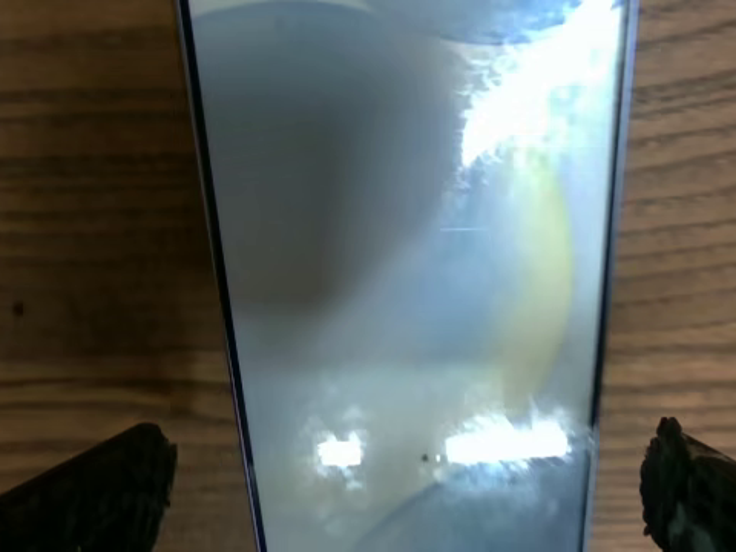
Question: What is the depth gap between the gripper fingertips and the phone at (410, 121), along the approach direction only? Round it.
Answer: Around 2 cm forward.

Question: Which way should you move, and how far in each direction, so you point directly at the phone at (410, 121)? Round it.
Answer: Move 0 cm to the left and 6 cm up to align with the phone at (410, 121).

